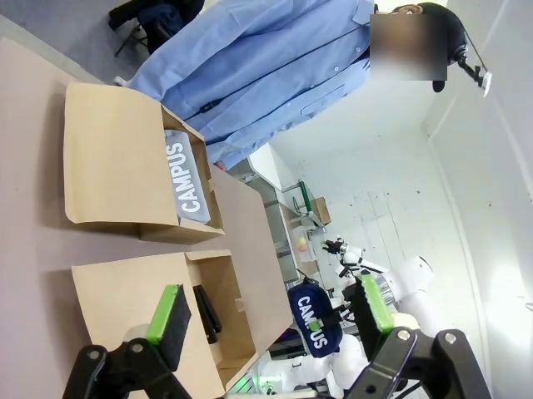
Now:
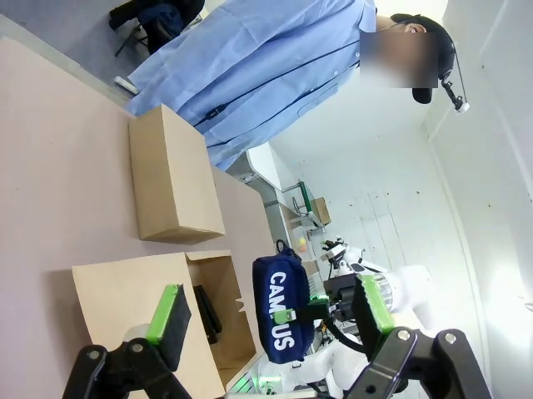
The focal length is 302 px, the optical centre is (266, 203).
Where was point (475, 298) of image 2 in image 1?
[476, 297]
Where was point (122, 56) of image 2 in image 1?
[122, 57]
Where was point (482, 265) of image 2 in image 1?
[482, 265]
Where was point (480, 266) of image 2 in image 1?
[480, 265]
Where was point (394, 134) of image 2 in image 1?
[394, 133]
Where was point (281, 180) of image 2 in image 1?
[282, 180]
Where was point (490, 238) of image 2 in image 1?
[490, 238]
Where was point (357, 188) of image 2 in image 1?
[357, 187]
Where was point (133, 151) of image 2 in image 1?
hidden
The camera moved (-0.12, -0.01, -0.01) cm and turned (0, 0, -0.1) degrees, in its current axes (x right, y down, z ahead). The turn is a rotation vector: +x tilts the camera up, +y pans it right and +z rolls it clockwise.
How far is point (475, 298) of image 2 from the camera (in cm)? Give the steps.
In image 1: (476, 297)
Lens distortion: too large to triangulate
Depth ≈ 287.9 cm
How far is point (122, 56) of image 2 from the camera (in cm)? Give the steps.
In image 1: (122, 57)
Lens distortion: too large to triangulate
Depth ≈ 187.9 cm
